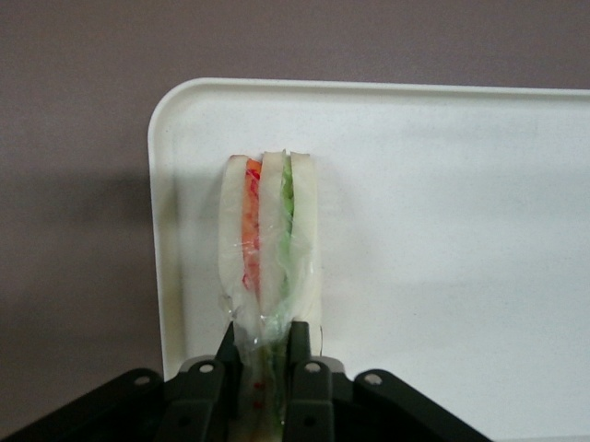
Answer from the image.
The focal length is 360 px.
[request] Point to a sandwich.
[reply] x=267, y=239
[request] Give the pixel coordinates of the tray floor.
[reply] x=442, y=230
